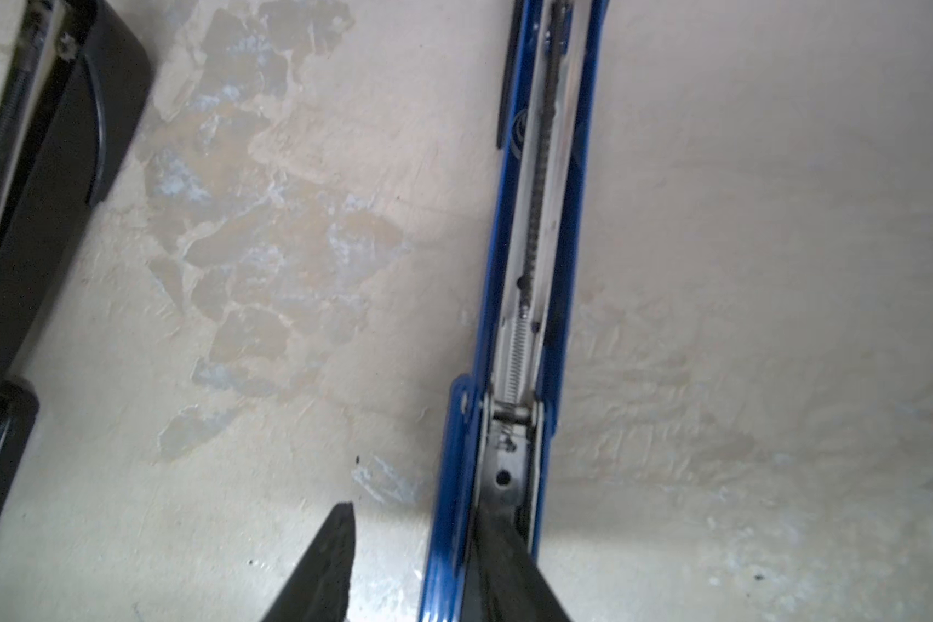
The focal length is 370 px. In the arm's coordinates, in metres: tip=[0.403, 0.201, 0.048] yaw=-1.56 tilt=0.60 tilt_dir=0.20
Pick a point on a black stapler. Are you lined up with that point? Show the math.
Black stapler: pixel (9, 223)
Going straight down, the gripper lands at: (423, 491)
Gap right in the picture ≈ -0.134 m
Gap up in the picture ≈ 0.084 m
Picture right, in the arm's axes = (cos(yaw), sin(yaw)) = (cos(-1.56), sin(-1.56)) = (0.011, -1.000)
Picture up, in the arm's axes = (-sin(yaw), cos(yaw)) = (1.000, 0.011)
Move = gap right * picture right + gap up * picture up = -0.134 * (0.011, -1.000) + 0.084 * (1.000, 0.011) = (0.083, 0.135) m
Target = tip + move = (0.403, 0.201) + (0.083, 0.135) = (0.486, 0.336) m
Distance to move = sqrt(0.083^2 + 0.135^2) = 0.158 m
Lined up (within 0.02 m)? 0.158 >= 0.02, so no
